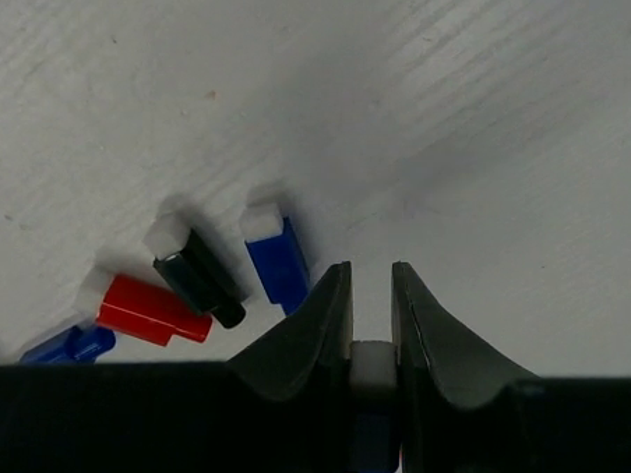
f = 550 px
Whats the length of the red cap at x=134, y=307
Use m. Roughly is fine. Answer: about 0.04 m
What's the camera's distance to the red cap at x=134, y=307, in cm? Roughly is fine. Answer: about 17 cm
